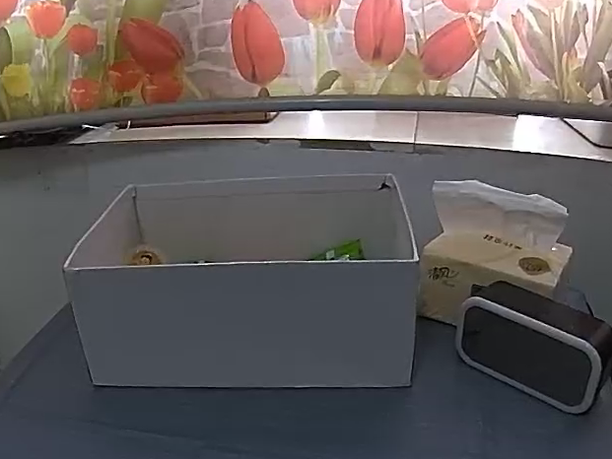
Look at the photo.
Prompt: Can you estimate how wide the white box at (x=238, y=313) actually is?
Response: approx. 28.1 cm

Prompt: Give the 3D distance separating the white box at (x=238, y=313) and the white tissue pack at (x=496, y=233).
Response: approx. 26.0 cm

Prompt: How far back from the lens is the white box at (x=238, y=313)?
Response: approx. 48.3 cm

